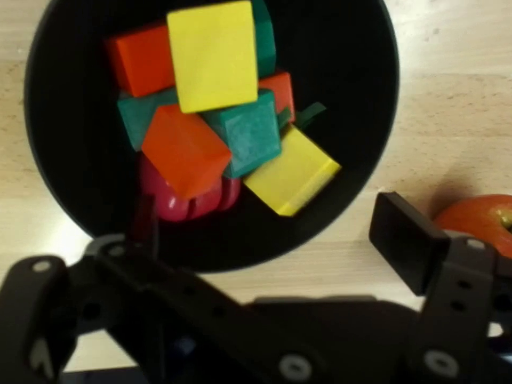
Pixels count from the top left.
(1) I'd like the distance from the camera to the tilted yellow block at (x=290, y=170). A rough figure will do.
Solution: Around 8 inches
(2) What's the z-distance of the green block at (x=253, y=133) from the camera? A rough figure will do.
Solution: Around 7 inches
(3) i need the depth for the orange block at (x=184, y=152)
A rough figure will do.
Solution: Around 7 inches
